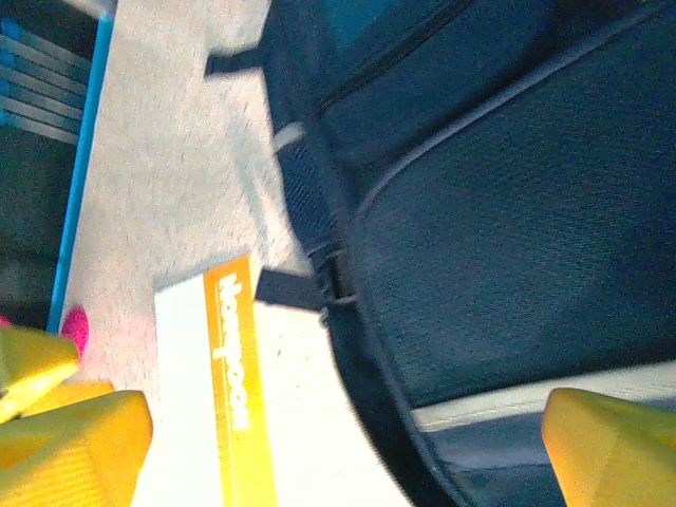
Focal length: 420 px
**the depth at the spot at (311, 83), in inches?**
roughly 8.9 in

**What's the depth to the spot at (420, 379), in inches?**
roughly 6.5 in

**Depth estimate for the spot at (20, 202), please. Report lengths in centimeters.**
roughly 54.2 cm

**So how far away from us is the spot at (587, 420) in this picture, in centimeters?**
roughly 7.7 cm

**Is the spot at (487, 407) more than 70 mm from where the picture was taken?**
yes

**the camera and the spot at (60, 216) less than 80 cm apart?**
yes

